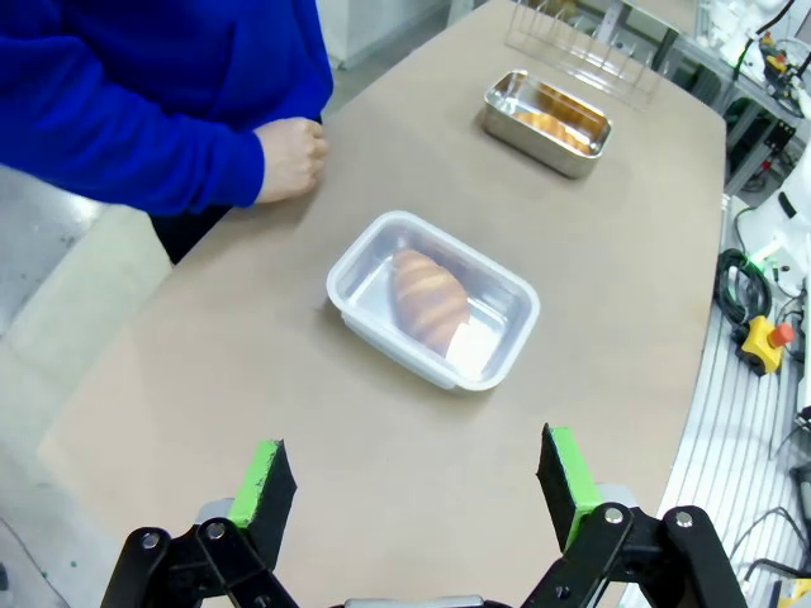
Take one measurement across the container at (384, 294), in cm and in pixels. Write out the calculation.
Physical size ≈ 19.5 cm
Opposite edges: (346, 251), (517, 355)
Apparent size = √((517 − 346)² + (355 − 251)²) = 200 px
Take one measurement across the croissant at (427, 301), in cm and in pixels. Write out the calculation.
Physical size ≈ 8.5 cm
Opposite edges: (393, 279), (461, 324)
Apparent size = √((461 − 393)² + (324 − 279)²) = 82 px
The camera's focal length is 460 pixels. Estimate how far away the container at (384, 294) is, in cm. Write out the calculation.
Distance from the camera = focal length × physical size / apparent size = 460 × 19.5 / 200 = 44.9 cm
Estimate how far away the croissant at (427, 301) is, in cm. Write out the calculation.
Distance from the camera = focal length × physical size / apparent size = 460 × 8.5 / 82 = 47.7 cm
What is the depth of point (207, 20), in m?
0.35
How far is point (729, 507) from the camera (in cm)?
54.8
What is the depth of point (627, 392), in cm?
47.7
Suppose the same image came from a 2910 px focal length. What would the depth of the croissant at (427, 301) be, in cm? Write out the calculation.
Distance from the camera = focal length × physical size / apparent size = 2910 × 8.5 / 82 = 301.6 cm
